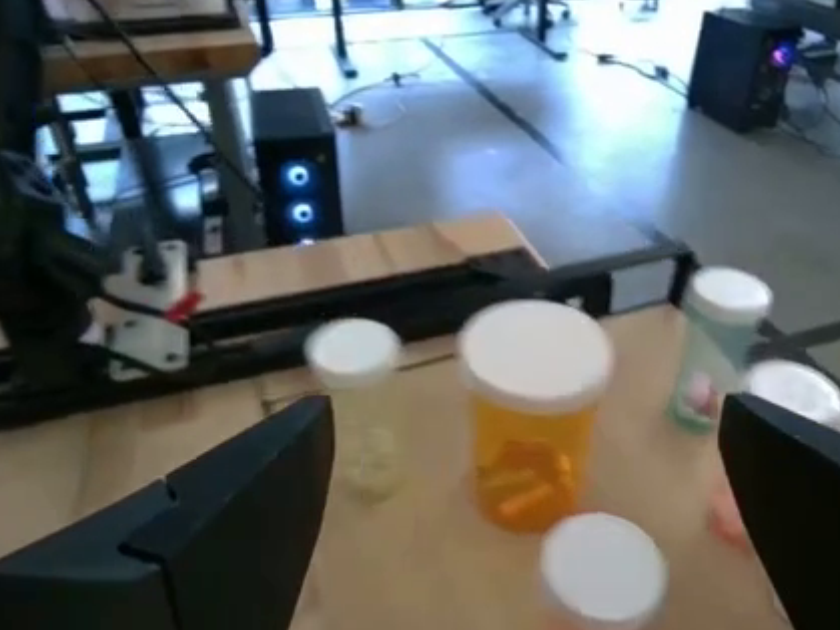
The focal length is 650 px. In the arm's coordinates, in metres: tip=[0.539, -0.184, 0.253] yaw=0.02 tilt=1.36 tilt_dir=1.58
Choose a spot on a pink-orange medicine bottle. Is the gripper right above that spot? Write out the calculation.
Pink-orange medicine bottle: pixel (602, 566)
Where the gripper would land: (527, 600)
Offset right in the picture ≈ 0.016 m
Offset up in the picture ≈ 0.005 m
Picture right, in the arm's axes = (cos(yaw), sin(yaw)) = (cos(0.02), sin(0.02)) = (1.000, 0.020)
Picture up, in the arm's axes = (-sin(yaw), cos(yaw)) = (-0.020, 1.000)
Move = offset right × picture right + offset up × picture up = 0.016 × (1.000, 0.020) + 0.005 × (-0.020, 1.000) = (0.016, 0.005) m
New position = tip + move = (0.539, -0.184) + (0.016, 0.005) = (0.555, -0.179) m
Distance to move = √(0.016² + 0.005²) = 0.017 m
Lined up (within 0.02 m)? 0.017 < 0.02, so yes
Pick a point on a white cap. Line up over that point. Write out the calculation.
White cap: pixel (536, 352)
Where the gripper would land: (527, 600)
Offset right in the picture ≈ 0.006 m
Offset up in the picture ≈ 0.071 m
Picture right, in the arm's axes = (cos(yaw), sin(yaw)) = (cos(0.02), sin(0.02)) = (1.000, 0.020)
Picture up, in the arm's axes = (-sin(yaw), cos(yaw)) = (-0.020, 1.000)
Move = offset right × picture right + offset up × picture up = 0.006 × (1.000, 0.020) + 0.071 × (-0.020, 1.000) = (0.005, 0.071) m
New position = tip + move = (0.539, -0.184) + (0.005, 0.071) = (0.544, -0.113) m
Distance to move = √(0.005² + 0.071²) = 0.071 m
Already lined up (within 0.02 m)? 0.071 ≥ 0.02, so no
